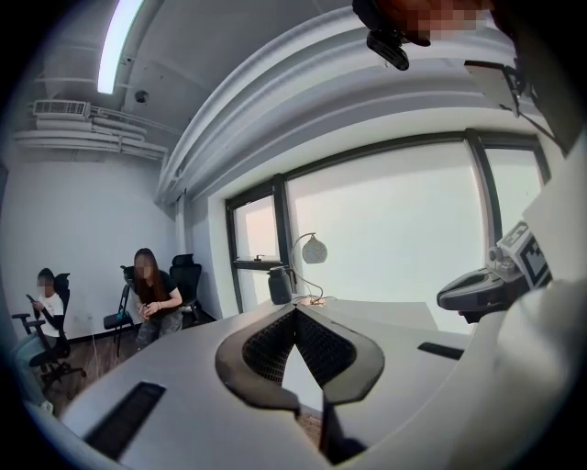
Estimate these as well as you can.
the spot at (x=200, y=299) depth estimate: 78 inches.
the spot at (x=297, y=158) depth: 41 inches.
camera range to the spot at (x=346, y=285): 43 inches.
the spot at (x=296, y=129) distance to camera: 35 inches.
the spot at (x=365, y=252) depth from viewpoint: 39 inches.
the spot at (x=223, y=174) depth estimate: 55 inches.
